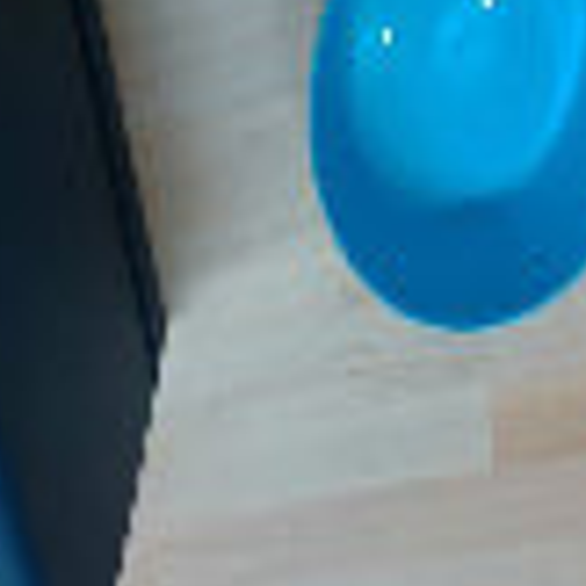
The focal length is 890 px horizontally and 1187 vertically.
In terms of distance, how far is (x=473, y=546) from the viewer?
42.0 centimetres

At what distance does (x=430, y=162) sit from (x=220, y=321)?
0.336 ft

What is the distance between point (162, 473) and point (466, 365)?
0.465ft

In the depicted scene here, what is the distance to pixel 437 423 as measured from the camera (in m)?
0.397

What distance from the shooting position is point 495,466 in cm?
40.4

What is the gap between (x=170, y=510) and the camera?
415mm

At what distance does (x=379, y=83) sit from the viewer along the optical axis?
0.334 m

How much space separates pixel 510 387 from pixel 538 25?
119 millimetres

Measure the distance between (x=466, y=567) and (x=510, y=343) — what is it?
0.092 m

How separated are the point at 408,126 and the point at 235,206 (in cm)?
7.4

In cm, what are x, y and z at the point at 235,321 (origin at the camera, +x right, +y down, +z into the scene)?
(-2.5, 0.9, 38.0)

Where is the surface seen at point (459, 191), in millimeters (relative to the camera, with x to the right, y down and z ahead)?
(64, -29, 346)

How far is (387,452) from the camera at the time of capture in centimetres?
40.2

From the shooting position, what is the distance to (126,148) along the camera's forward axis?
34.6 cm

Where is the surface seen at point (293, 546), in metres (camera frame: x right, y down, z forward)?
(0.000, 0.090, 0.421)

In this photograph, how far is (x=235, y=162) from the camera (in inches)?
13.96

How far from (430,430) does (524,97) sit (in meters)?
0.120

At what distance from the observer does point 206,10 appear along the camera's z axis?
335mm
